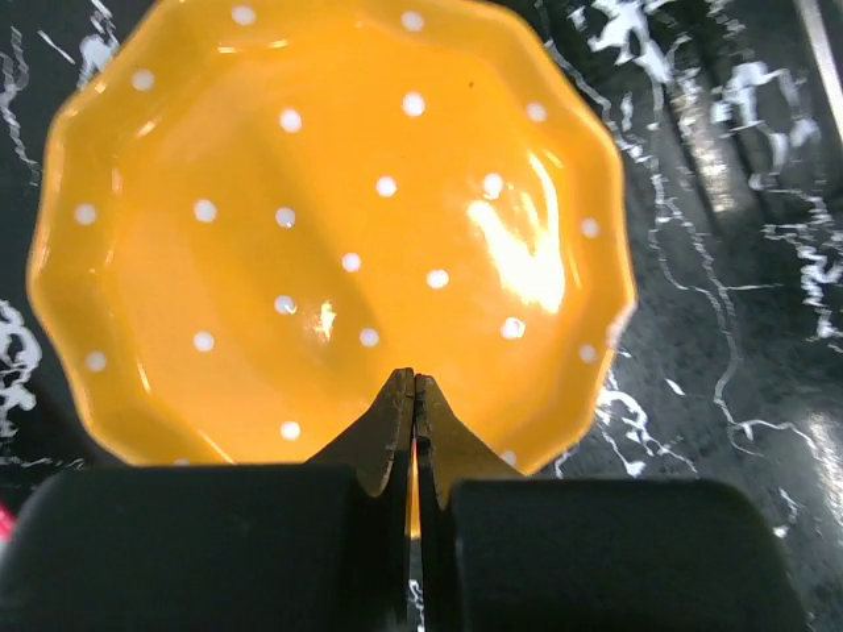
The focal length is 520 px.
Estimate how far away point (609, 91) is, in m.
0.182
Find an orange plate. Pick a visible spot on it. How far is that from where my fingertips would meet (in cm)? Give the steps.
Where the fingertips would meet: pixel (416, 387), depth ≈ 14.9 cm
Orange plate: pixel (308, 198), depth ≈ 17.3 cm
Ahead = object depth − fingertip depth = 17.3 − 14.9 = 2.4 cm
Right of the fingertips ≈ -3.7 cm
Down from the fingertips ≈ -6.1 cm
Straight-line distance = √(ahead² + right² + down²) = √(2.4² + (-3.7)² + (-6.1)²) = 7.5 cm
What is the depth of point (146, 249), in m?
0.172
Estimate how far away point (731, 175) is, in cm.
19.3
